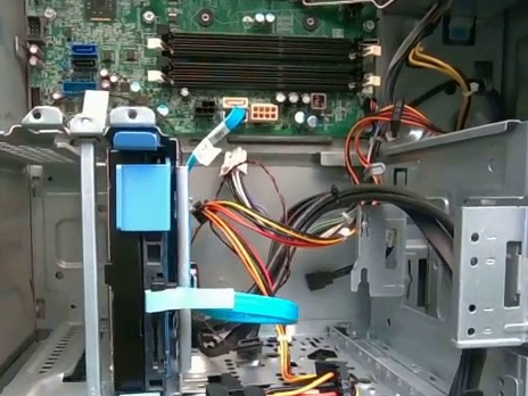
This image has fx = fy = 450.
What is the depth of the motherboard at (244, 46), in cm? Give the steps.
Physical size ≈ 22.6 cm
Opposite edges: (29, 46), (365, 46)
Size in pixels = 365 - 29 = 336 px
Depth = focal length · physical size / size in pixels = 450 · 22.6 / 336 = 30.3 cm
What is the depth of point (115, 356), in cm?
18.4
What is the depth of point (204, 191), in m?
0.329
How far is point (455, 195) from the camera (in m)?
0.242
